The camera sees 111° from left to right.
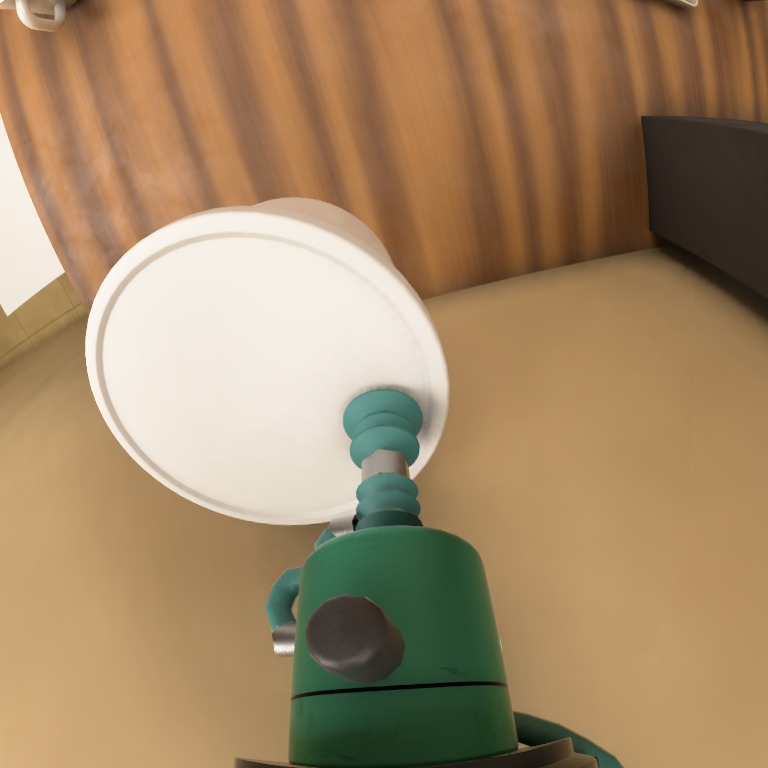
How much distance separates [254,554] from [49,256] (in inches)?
27.08

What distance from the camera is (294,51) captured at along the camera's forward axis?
0.23 meters

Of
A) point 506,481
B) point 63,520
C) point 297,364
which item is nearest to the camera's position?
point 297,364

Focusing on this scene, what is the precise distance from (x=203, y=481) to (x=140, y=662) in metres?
0.12

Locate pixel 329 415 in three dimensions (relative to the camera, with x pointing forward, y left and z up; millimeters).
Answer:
(123, 17, -10)

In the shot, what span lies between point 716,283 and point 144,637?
48.5cm

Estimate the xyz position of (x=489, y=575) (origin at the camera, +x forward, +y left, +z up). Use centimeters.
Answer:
(14.5, -4.3, -7.9)

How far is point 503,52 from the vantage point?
0.759 ft

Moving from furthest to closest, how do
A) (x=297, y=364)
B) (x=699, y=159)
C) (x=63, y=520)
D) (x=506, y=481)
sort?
(x=63, y=520), (x=699, y=159), (x=506, y=481), (x=297, y=364)

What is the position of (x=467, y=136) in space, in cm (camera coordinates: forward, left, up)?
(27.7, -6.9, 20.4)

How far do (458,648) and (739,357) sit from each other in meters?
0.27

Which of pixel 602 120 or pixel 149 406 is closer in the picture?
pixel 149 406

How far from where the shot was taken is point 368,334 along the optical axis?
4.21 inches

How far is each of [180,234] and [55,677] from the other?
0.860 feet

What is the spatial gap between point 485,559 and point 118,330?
16.2 cm

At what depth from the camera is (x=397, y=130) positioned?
273mm

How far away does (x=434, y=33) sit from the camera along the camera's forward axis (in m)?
0.22

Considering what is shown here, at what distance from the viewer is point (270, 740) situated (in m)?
0.10

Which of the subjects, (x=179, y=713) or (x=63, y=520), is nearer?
(x=179, y=713)

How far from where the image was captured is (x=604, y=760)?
3.7cm

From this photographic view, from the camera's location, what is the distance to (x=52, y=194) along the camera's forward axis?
10.45 inches

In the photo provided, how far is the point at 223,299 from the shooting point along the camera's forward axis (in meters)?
0.10

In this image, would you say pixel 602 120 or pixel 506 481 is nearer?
pixel 506 481
